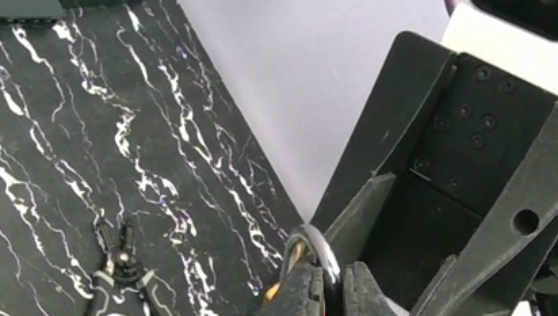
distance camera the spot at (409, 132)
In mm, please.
About 208 mm.
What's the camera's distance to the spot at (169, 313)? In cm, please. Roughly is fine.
Roughly 64 cm from the viewpoint.
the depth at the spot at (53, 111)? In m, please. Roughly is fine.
The depth is 0.64 m.
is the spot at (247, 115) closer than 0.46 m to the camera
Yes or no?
no
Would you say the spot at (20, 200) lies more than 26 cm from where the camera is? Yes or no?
yes
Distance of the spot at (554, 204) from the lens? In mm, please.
It's about 179 mm away.
